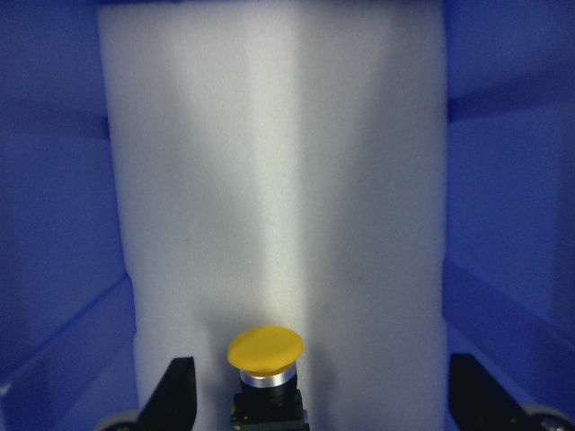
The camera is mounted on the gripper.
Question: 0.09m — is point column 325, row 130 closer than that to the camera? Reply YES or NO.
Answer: NO

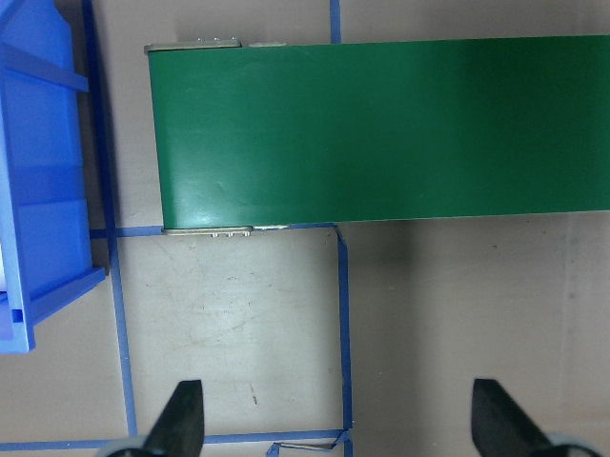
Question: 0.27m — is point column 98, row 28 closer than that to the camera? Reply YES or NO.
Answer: NO

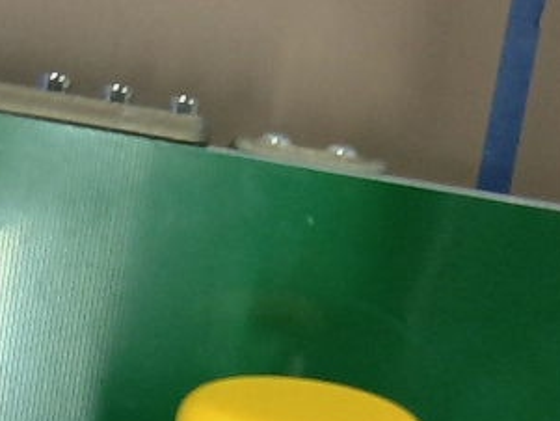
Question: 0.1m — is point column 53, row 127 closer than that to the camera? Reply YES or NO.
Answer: NO

